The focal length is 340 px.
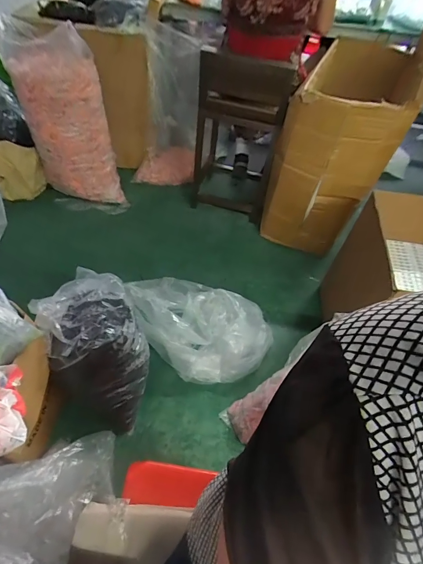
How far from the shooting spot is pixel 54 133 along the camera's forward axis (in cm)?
195.9

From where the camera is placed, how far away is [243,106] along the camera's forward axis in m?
1.693

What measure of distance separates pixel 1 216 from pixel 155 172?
4.327 ft

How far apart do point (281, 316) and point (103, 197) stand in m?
1.260

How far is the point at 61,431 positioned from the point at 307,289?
1.358 m

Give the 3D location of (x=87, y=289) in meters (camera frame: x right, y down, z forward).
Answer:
(-0.451, 0.038, 1.207)

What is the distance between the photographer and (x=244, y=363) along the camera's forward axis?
1.332 meters

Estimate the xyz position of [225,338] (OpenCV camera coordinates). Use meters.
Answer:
(0.052, 0.241, 1.339)

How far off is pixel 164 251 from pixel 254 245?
499mm

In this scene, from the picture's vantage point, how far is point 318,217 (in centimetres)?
185.6

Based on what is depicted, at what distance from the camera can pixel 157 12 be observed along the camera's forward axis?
210.2 cm

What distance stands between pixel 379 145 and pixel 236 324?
93.0cm

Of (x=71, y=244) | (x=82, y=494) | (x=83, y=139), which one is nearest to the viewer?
(x=82, y=494)

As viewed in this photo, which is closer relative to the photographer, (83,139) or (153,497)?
(153,497)

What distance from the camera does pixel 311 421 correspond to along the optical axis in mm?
136

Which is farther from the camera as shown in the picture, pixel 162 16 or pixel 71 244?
pixel 162 16

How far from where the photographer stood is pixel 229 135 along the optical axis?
7.920ft

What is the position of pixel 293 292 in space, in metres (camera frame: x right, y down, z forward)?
(0.424, 0.079, 1.827)

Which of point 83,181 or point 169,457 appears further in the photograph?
point 83,181

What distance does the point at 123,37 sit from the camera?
2.100 meters

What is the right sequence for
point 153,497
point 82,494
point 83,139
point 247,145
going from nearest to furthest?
point 153,497 → point 82,494 → point 83,139 → point 247,145

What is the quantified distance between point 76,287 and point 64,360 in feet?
1.036

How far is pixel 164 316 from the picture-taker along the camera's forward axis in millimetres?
1294
